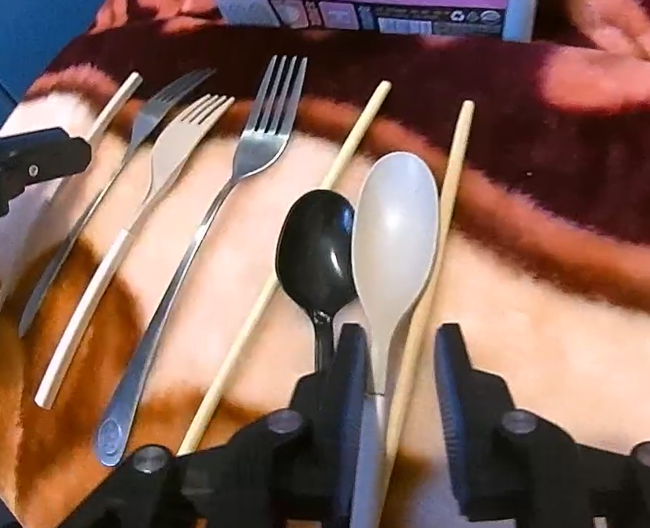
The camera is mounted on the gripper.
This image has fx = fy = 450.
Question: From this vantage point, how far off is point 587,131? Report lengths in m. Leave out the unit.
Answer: 0.143

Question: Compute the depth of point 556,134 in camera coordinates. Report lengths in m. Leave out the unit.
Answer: 0.147

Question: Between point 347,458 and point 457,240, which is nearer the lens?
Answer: point 347,458

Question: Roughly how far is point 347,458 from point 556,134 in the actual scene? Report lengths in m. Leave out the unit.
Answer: 0.137

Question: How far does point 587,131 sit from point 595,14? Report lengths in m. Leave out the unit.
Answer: 0.103

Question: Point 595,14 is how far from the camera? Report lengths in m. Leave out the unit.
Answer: 0.182

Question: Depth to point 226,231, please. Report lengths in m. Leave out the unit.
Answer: 0.172

